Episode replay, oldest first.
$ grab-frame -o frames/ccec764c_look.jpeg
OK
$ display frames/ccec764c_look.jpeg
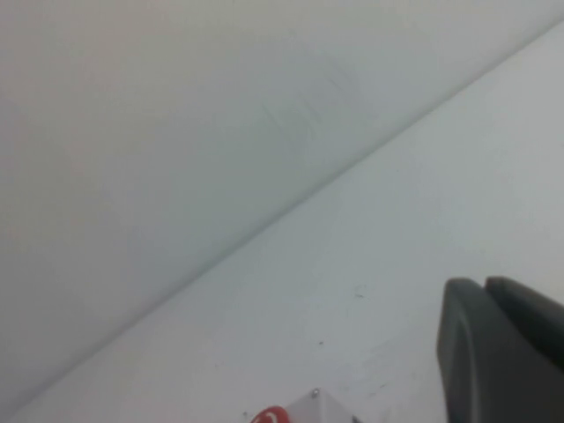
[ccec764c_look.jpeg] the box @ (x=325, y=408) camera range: 0.333 m
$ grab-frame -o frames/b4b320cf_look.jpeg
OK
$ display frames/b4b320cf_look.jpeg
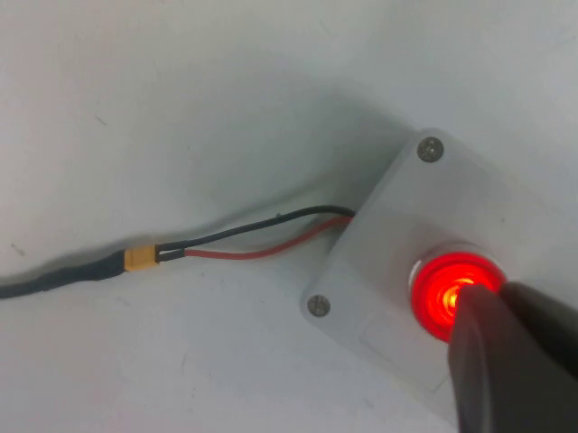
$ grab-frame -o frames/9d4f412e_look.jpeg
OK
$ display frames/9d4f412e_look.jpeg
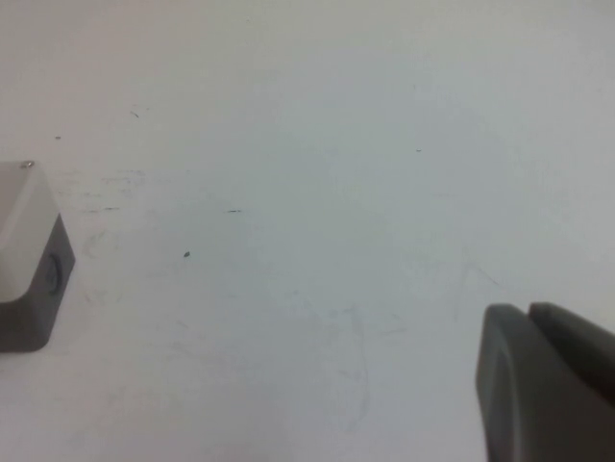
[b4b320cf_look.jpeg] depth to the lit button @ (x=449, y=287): 0.147 m
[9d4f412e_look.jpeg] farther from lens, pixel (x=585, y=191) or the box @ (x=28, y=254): Pixel (x=585, y=191)
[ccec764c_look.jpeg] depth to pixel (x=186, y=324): 0.764 m
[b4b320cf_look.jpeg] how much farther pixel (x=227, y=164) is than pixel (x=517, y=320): 0.158 m
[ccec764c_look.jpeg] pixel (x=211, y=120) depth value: 0.662 m
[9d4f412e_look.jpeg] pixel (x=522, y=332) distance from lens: 0.089 m
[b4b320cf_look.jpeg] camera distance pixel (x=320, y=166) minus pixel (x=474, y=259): 0.085 m
